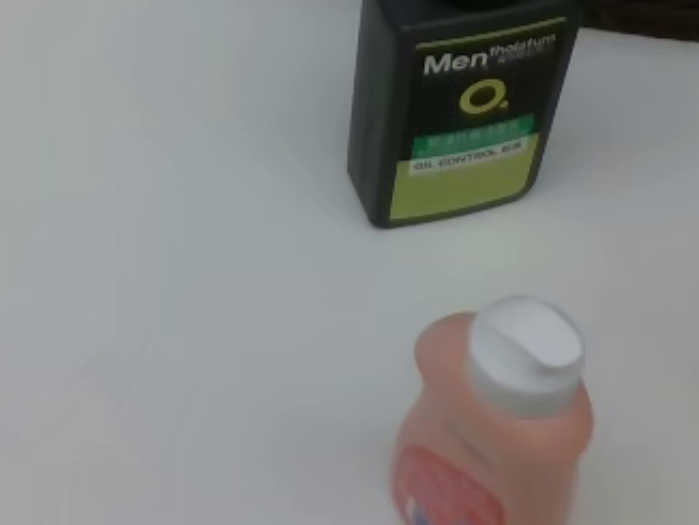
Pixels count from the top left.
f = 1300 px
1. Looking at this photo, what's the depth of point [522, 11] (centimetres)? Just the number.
40.5
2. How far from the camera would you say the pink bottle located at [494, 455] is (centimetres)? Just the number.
34.6
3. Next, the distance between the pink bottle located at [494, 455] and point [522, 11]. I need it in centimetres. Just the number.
14.1
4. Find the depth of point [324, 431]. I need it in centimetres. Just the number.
43.1
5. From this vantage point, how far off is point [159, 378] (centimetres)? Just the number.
43.7
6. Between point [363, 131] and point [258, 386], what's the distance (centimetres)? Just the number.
9.6
